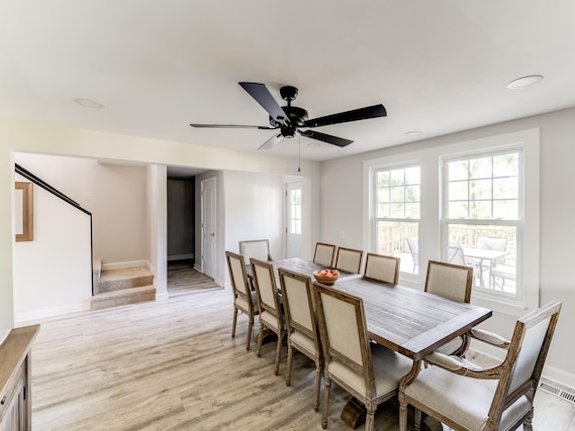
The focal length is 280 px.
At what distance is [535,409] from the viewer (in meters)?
2.05

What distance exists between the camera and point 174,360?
276 cm

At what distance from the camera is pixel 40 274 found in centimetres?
386

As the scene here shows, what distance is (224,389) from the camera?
7.56ft

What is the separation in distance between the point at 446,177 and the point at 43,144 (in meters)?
4.42

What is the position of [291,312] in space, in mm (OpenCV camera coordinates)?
(38, 805, 2293)

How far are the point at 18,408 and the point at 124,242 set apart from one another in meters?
4.84

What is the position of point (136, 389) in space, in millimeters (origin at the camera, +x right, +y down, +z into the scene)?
(-1235, 1433, 2329)

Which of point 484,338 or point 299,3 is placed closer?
point 299,3

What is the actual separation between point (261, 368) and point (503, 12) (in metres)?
2.98

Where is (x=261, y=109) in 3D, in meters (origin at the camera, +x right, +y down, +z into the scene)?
(-0.23, -0.94, 2.45)

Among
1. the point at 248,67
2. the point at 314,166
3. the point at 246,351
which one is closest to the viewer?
the point at 248,67

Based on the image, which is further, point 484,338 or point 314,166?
point 314,166

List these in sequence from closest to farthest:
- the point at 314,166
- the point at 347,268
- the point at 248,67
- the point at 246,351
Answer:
the point at 248,67, the point at 246,351, the point at 347,268, the point at 314,166

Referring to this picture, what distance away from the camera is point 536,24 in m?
1.27

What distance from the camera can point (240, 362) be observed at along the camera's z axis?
106 inches

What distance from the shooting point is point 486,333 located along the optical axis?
188cm

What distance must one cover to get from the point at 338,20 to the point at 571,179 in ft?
8.25

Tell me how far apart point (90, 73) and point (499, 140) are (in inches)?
140

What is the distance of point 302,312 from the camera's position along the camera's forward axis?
84.0 inches

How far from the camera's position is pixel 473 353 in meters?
2.86

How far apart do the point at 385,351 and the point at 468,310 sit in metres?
0.70
